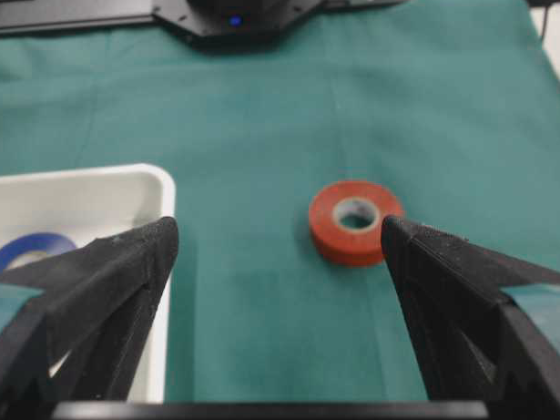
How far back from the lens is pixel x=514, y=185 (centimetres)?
about 50.5 centimetres
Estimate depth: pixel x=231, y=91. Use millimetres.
about 606 millimetres
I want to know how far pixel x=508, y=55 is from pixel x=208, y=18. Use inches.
about 13.2 inches
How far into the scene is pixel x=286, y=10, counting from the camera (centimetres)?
about 66.8 centimetres
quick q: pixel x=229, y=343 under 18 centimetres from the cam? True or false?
false
